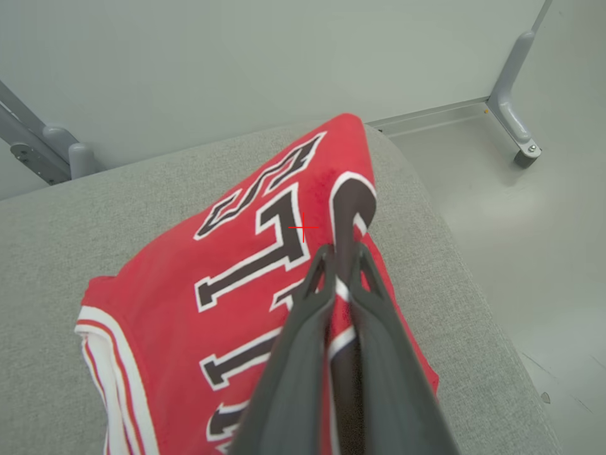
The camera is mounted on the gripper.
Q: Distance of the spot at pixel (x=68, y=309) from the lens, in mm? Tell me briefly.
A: Maybe 255 millimetres.
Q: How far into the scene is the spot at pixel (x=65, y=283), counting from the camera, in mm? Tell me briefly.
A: Maybe 264 millimetres.
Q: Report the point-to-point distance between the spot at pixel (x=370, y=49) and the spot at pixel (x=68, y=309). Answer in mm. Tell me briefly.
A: Somewhere around 564 millimetres.
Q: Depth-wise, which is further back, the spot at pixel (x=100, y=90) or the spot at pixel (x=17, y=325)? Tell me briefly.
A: The spot at pixel (x=100, y=90), I'd say.
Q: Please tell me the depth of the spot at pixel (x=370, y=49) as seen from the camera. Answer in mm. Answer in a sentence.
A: The spot at pixel (x=370, y=49) sits about 538 millimetres away.
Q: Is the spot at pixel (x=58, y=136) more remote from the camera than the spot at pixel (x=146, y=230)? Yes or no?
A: Yes
